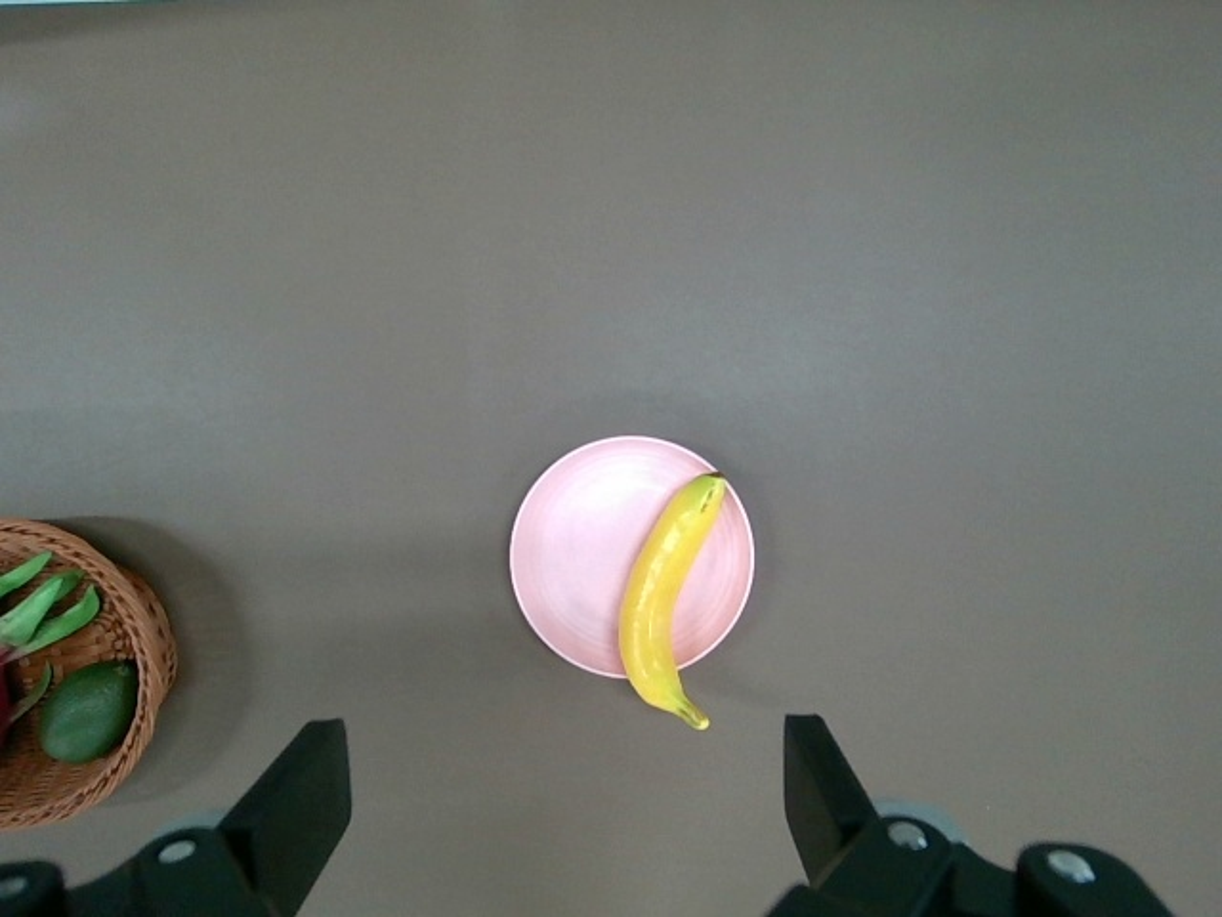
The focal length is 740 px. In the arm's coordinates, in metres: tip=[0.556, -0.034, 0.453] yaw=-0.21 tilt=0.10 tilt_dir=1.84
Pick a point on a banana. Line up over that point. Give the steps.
Banana: at (684, 524)
Going straight down, the gripper lands at: (624, 520)
Gap right in the picture ~ 0.048 m
Gap up in the picture ~ 0.000 m
Picture right, in the arm's axes = (cos(yaw), sin(yaw)) = (cos(-0.21), sin(-0.21)) = (0.978, -0.208)
Picture up, in the arm's axes = (-sin(yaw), cos(yaw)) = (0.208, 0.978)
Move = gap right * picture right + gap up * picture up = 0.048 * (0.978, -0.208) + 0.000 * (0.208, 0.978) = (0.047, -0.010) m
New position = tip + move = (0.556, -0.034) + (0.047, -0.010) = (0.603, -0.044) m
Length of the move = sqrt(0.047**2 + (-0.010)**2) = 0.048 m
Lined up before moving (within 0.02 m)? 0.048 >= 0.02, so no
